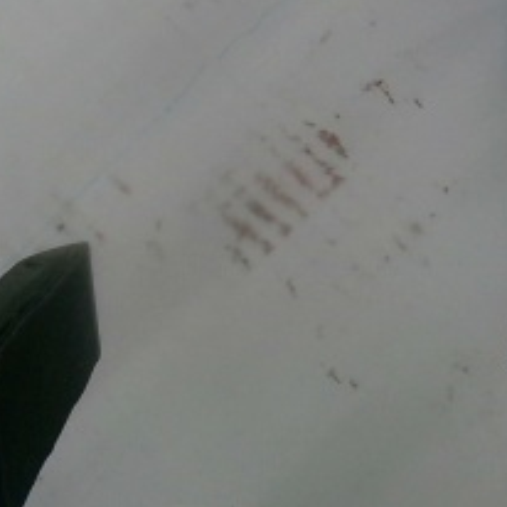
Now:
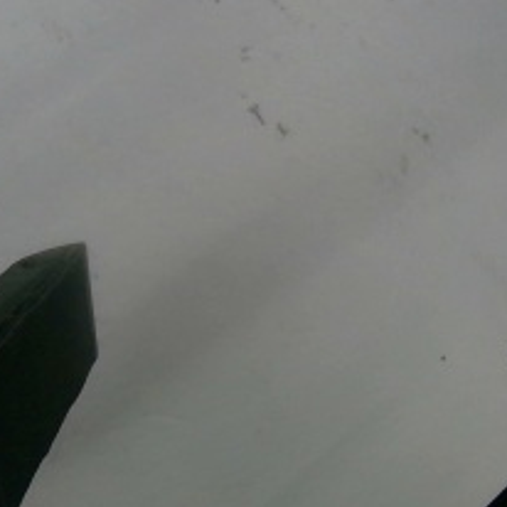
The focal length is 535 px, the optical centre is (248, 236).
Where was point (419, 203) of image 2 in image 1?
[465, 420]
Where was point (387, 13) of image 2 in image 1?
[426, 278]
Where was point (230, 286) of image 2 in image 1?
[327, 503]
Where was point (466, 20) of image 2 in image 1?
[490, 270]
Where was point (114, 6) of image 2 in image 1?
[221, 314]
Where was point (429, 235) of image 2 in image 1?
[475, 443]
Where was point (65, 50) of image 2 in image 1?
[191, 353]
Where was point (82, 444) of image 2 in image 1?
out of view
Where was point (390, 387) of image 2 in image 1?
out of view
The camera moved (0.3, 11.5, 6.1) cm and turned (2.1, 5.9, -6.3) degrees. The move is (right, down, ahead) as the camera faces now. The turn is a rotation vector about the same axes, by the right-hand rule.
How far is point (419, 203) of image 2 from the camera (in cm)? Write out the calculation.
In image 1: (465, 420)
Lens distortion: small
With the camera's turn undone = (465, 420) rotated by (-2.1, -5.9, 6.3) degrees = (384, 455)
Parallax in y = 455 − 203 = 252 px
Pixels from centre = 455 − 236 = 219 px
Depth = (focal length × move down − pixels from centre × move ahead) / parallax = (535 × 11.5 − 219 × 6.1) / 252 = (6152.5 − 1335.9) / 252 = 4816.6 / 252 = 19.1 cm
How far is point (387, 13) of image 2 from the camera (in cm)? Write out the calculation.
In image 1: (426, 278)
Lens distortion: small
With the camera's turn undone = (426, 278) rotated by (-2.1, -5.9, 6.3) degrees = (361, 312)
Parallax in y = 312 − 13 = 299 px
Pixels from centre = 312 − 236 = 76 px
Depth = (focal length × move down − pixels from centre × move ahead) / parallax = (535 × 11.5 − 76 × 6.1) / 299 = (6152.5 − 463.6) / 299 = 5688.9 / 299 = 19.0 cm
